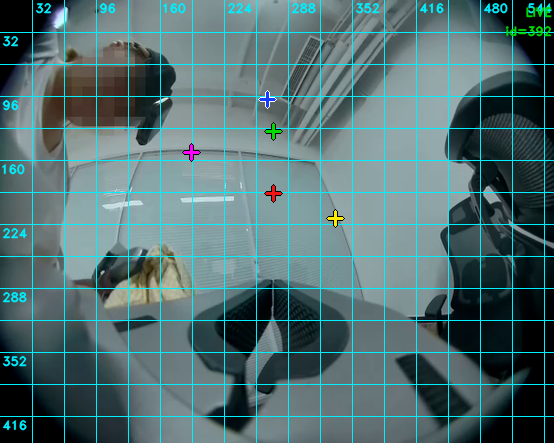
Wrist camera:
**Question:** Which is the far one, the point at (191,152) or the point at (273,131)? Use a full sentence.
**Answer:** As for the point at (191,152) and the point at (273,131), the farther away is the point at (273,131).

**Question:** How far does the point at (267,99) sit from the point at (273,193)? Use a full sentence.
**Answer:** The distance separating the point at (273,193) and the point at (267,99) is roughly 1.90 meters.

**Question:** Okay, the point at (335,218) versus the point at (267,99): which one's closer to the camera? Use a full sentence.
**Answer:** Measured from the camera, the closer of the point at (335,218) and the point at (267,99) is the point at (335,218).

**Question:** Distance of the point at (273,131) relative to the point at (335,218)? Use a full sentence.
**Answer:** The point at (335,218) and the point at (273,131) are 1.59 meters apart.

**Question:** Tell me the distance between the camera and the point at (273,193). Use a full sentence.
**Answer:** The z-distance from the camera to the point at (273,193) is 1.32 meters.

